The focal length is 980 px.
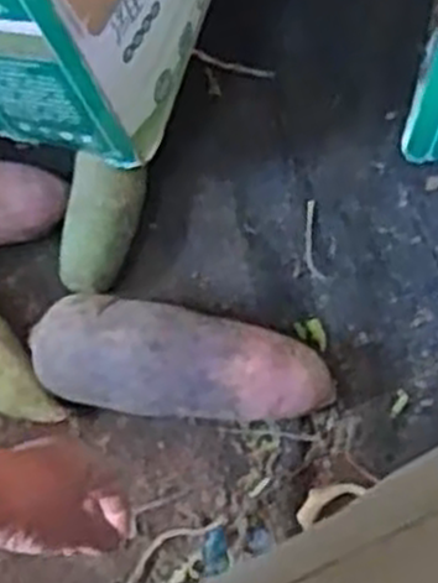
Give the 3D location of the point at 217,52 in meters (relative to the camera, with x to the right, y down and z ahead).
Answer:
(-0.002, -0.208, 0.843)

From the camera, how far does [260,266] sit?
807 mm

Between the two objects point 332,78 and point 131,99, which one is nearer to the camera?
point 131,99

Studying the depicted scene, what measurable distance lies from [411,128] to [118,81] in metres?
0.273

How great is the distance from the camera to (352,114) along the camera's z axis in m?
0.837

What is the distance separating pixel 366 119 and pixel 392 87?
0.038 meters

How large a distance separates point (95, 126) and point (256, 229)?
167mm

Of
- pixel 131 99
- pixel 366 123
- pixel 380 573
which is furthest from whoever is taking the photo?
pixel 366 123

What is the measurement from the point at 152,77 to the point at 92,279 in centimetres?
16.7

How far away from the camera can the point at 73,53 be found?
623mm

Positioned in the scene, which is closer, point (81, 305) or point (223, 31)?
point (81, 305)

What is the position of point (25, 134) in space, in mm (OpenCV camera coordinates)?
(-152, -124, 777)

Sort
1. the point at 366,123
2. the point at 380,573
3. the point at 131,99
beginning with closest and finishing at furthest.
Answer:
the point at 380,573 → the point at 131,99 → the point at 366,123

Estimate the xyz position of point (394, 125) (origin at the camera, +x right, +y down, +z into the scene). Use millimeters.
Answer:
(151, -143, 832)

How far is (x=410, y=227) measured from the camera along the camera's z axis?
81.2 centimetres

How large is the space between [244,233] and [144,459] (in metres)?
0.195

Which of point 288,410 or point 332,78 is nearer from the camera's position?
point 288,410

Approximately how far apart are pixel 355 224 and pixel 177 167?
0.513ft

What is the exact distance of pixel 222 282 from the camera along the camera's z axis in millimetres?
807

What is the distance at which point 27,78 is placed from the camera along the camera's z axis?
676 millimetres

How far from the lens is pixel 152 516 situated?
0.747 meters

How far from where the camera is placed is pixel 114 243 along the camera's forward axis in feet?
2.564

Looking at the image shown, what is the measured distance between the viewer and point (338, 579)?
1.218ft
